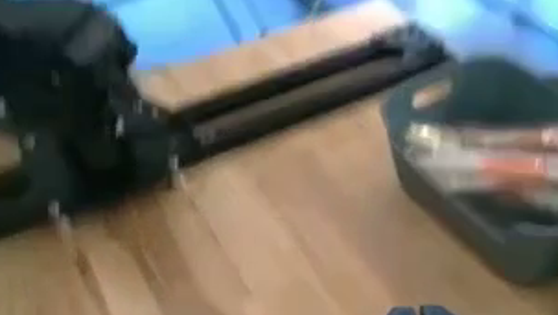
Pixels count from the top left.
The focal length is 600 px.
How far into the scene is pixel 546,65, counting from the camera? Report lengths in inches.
Close to 84.7 in.
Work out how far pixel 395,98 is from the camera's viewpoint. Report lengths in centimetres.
The camera is 51.4 cm from pixel 395,98.
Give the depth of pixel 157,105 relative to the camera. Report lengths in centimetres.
Maybe 65.9 cm.
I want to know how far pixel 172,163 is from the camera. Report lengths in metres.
Roughly 0.561 m.
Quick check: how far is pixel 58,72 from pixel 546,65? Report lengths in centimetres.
Looks like 205.0 cm.
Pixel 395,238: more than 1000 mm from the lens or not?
nope
